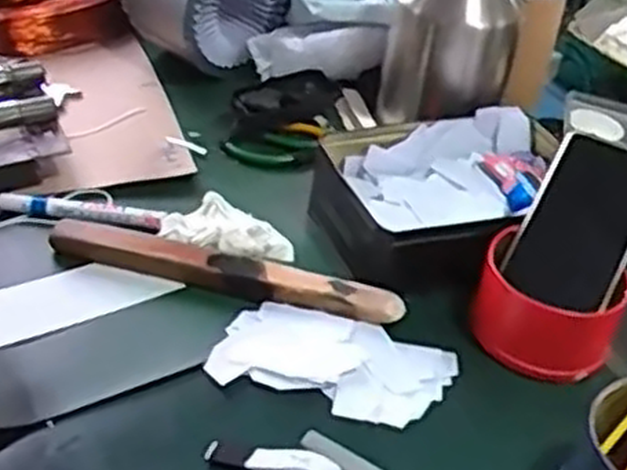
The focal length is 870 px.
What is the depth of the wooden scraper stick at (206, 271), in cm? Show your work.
Edge pixels: (50, 233), (406, 313)
Actual size ≈ 28.4 cm
Apparent size = √((406 - 50)² + (313 - 233)²) = 365 px
Depth = focal length · actual size / apparent size = 870 · 28.4 / 365 = 67.7 cm
